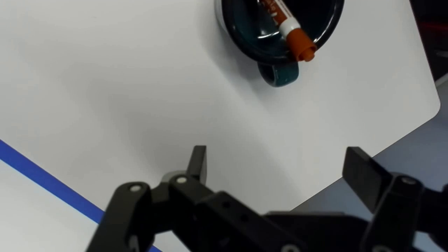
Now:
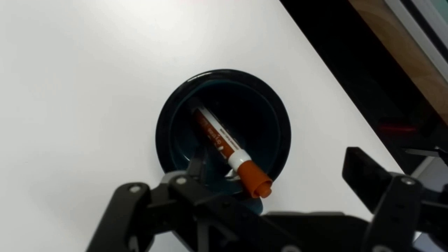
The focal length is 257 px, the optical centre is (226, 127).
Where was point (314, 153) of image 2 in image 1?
[350, 39]
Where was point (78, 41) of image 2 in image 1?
out of view
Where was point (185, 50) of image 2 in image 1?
out of view
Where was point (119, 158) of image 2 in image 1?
[171, 20]
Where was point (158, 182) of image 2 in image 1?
[204, 48]
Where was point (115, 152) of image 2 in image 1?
[168, 14]
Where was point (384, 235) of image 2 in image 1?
on the gripper
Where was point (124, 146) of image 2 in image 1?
[176, 8]
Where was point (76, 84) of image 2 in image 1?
out of view
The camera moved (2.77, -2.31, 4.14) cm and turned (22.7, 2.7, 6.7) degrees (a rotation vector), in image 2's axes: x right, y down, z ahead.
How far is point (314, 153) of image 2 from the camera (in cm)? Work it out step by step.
Same point in image 1: (350, 39)
Lens distortion: small
With the camera's turn undone = (350, 39) rotated by (-22.7, -2.7, -6.7) degrees = (324, 133)
Disparity in y = 133 - 153 = -20 px
Pixels from centre = 133 - 127 = 6 px
Depth = (focal length × move down - pixels from centre × move ahead) / disparity = (257 × (-2.31) - 6 × 4.14) / (-20) = (-593.67 - 24.84) / (-20) = -618.51 / (-20) = 30.9 cm
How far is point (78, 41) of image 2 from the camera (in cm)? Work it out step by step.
Same point in image 1: out of view, so can't triangulate
Depth ≈ 24.8 cm
